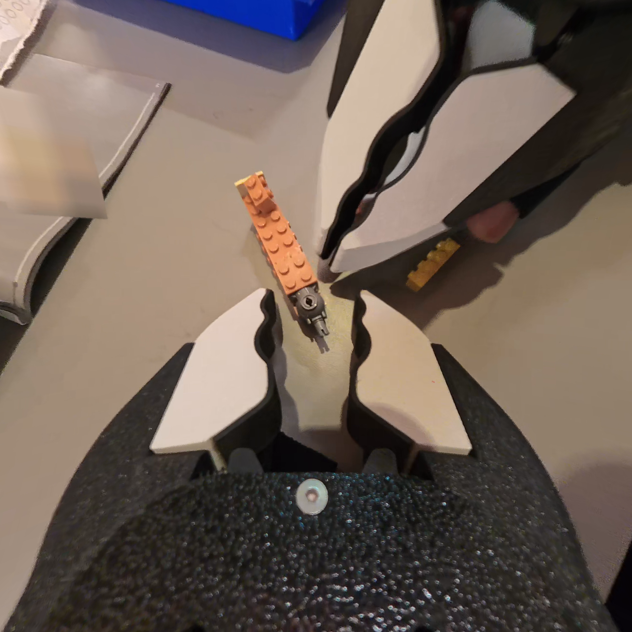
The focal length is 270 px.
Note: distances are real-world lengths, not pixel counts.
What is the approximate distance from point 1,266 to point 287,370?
0.183 metres

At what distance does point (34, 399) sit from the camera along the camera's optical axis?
151mm

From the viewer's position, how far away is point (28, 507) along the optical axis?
137mm

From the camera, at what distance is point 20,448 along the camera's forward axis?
14.5cm

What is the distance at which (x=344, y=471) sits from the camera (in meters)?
0.130

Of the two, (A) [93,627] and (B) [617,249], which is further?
(B) [617,249]

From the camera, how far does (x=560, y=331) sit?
0.137 metres

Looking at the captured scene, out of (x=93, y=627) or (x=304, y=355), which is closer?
(x=93, y=627)

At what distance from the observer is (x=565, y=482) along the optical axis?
12.2cm

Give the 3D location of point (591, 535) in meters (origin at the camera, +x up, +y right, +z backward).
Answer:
(-0.096, 0.120, -0.116)

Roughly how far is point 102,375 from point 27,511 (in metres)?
0.073

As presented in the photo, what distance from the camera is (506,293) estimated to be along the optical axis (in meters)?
0.144

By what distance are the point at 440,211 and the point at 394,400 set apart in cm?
6.6

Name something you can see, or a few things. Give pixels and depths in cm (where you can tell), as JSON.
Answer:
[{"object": "yellow brick", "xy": [432, 265], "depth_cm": 14.1}, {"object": "grey booklet", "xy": [85, 113]}, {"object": "beige table", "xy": [171, 273], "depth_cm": 16.3}, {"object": "blue bin", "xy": [259, 16], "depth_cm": 19.5}, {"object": "orange brick assembly", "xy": [277, 236], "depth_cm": 13.8}]

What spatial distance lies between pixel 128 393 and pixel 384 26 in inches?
7.71

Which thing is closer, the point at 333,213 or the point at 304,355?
the point at 333,213

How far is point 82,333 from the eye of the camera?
15.8cm

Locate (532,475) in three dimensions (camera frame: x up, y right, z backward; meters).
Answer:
(-0.034, 0.046, -0.056)
